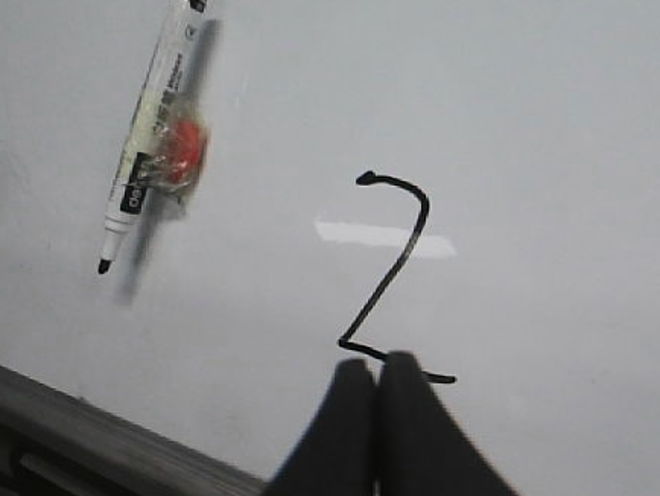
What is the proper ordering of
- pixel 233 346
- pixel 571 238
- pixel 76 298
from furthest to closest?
pixel 76 298, pixel 233 346, pixel 571 238

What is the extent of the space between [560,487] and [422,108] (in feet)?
0.465

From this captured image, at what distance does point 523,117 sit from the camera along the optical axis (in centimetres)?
25.5

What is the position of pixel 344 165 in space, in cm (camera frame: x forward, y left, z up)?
(30.0, -0.6, 3.4)

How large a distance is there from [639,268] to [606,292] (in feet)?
0.042

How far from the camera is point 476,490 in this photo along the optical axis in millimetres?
77

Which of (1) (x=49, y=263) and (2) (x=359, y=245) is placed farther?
(1) (x=49, y=263)

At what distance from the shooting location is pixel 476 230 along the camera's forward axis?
0.859ft

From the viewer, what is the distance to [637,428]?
226mm

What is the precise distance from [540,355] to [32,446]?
0.954 ft

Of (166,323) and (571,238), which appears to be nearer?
(571,238)

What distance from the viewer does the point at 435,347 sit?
0.268m

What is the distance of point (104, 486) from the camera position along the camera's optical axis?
1.243ft

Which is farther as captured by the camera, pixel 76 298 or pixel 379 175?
pixel 76 298

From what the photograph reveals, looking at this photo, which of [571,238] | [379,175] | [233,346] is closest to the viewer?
[571,238]

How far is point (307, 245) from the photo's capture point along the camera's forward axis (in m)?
0.307

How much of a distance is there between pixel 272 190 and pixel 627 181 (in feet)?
0.491

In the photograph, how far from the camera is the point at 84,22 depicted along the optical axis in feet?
1.412

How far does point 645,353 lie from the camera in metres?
0.225

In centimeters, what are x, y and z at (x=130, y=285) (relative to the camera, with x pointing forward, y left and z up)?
(37.2, 9.7, -1.8)

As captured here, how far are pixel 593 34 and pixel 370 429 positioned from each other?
197 millimetres

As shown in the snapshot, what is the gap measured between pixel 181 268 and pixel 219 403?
6.6 centimetres

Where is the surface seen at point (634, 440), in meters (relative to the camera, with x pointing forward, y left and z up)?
(0.226, -0.093, -0.058)
